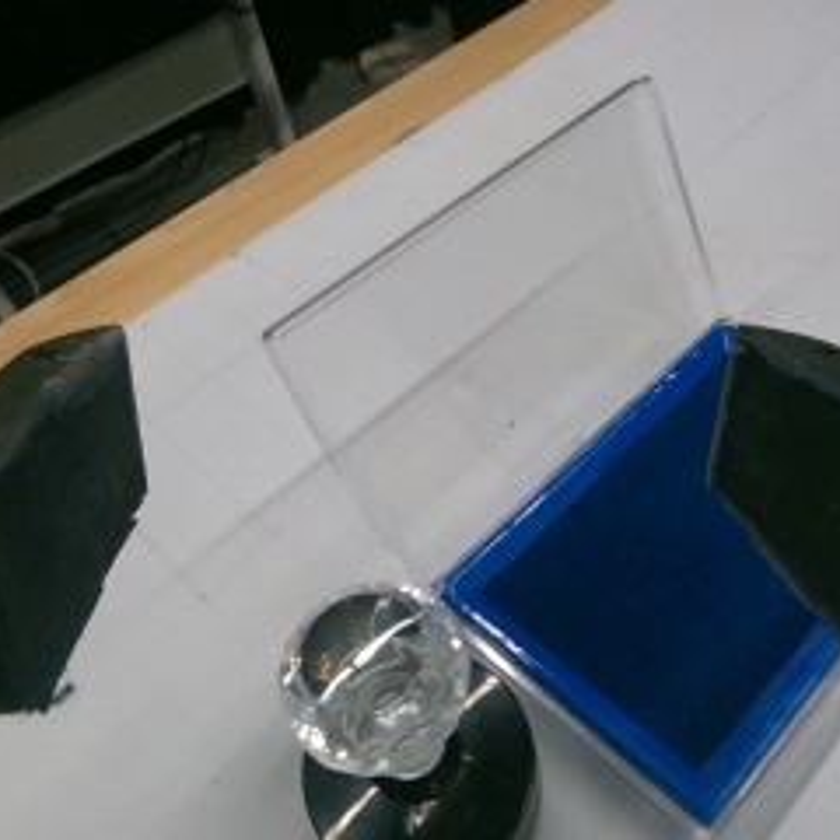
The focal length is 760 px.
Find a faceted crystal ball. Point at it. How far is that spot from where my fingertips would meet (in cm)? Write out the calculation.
Where the fingertips would meet: at (423, 388), depth: about 10.8 cm
Faceted crystal ball: at (376, 666), depth: about 13.2 cm
Forward = object depth - fingertip depth = 13.2 - 10.8 = 2.4 cm
Right of the fingertips: about -0.7 cm
Down from the fingertips: about 4.7 cm
Straight-line distance = sqrt(forward^2 + right^2 + down^2) = sqrt(2.4^2 + (-0.7)^2 + 4.7^2) = 5.3 cm
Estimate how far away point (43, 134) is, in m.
1.511
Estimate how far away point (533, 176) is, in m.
0.202
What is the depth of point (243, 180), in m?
0.462
